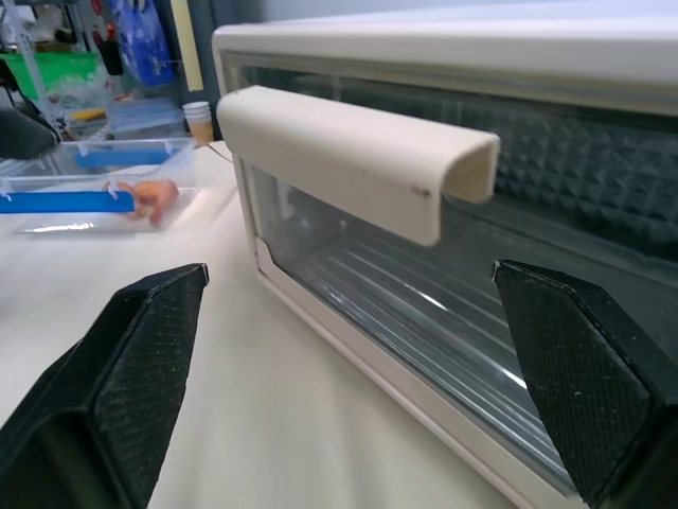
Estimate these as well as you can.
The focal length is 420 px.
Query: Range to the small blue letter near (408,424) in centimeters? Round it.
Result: No small blue letter in view
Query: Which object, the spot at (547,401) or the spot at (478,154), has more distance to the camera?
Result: The spot at (478,154)
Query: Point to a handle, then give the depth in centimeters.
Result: (350,159), 13 centimetres
